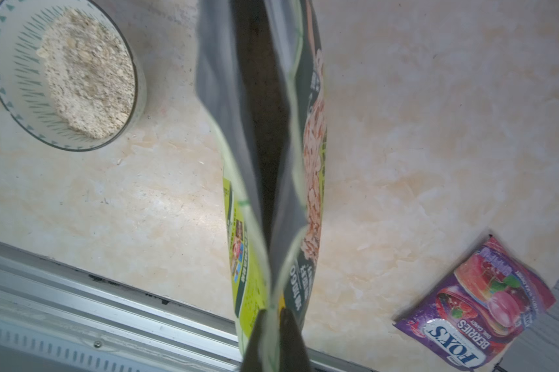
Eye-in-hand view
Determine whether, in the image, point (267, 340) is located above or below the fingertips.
Point (267, 340) appears below the fingertips in the image.
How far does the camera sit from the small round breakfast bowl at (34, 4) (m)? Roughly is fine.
Depth: 0.17 m.
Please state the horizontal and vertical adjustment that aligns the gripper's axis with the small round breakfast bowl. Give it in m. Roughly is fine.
0.19 m left and 0.13 m up to line up with the small round breakfast bowl.
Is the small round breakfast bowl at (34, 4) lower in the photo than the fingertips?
No.
